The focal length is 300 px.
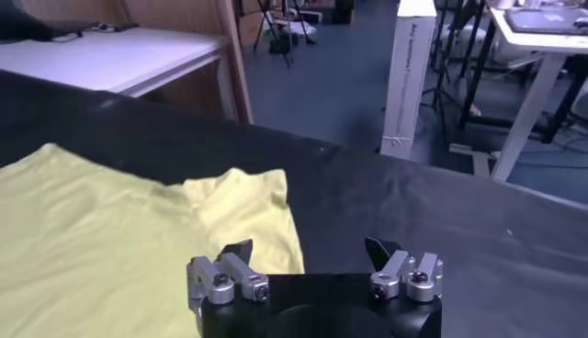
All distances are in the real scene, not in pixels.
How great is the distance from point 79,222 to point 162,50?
881 mm

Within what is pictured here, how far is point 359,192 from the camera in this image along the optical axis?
1.423 feet

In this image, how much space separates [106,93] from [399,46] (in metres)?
0.862

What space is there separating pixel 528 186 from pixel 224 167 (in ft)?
5.650

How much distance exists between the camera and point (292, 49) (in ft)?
12.251

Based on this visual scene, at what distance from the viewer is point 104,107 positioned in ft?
2.292

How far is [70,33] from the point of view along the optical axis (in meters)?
1.331

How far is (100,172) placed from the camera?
49.4cm

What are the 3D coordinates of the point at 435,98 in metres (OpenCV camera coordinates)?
(0.954, -0.511, 2.048)

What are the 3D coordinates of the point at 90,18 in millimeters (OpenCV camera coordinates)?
(-1269, -958, 1852)

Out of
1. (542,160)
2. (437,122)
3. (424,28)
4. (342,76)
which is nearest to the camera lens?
(424,28)

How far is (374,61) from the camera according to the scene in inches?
128.25

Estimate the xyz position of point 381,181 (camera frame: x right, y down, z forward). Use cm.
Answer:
(12.8, 1.1, 44.9)

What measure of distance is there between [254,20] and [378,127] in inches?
100.36

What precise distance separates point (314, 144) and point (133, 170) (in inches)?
12.14

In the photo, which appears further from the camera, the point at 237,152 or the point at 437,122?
the point at 437,122

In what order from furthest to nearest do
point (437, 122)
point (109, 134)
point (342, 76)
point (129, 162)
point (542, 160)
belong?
1. point (342, 76)
2. point (437, 122)
3. point (542, 160)
4. point (109, 134)
5. point (129, 162)

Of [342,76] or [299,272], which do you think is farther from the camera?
[342,76]

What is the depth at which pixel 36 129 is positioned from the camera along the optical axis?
62.8cm

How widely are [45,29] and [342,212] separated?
155.7cm

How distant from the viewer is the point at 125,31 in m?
1.354

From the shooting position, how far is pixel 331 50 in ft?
11.936

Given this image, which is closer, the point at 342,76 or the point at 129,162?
the point at 129,162
